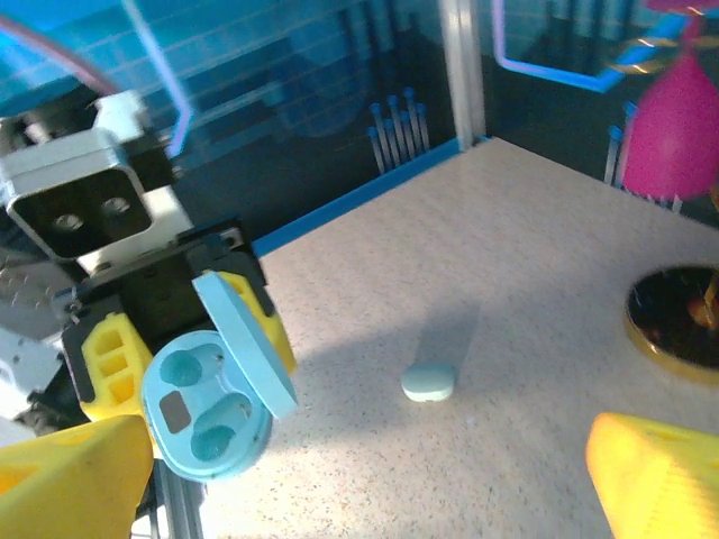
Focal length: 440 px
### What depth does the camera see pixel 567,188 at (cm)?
71 cm

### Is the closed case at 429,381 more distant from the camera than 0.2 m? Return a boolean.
true

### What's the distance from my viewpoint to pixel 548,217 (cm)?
67 cm

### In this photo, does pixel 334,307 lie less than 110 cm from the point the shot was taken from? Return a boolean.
true

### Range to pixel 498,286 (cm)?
59 cm

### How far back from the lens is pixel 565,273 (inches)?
23 in

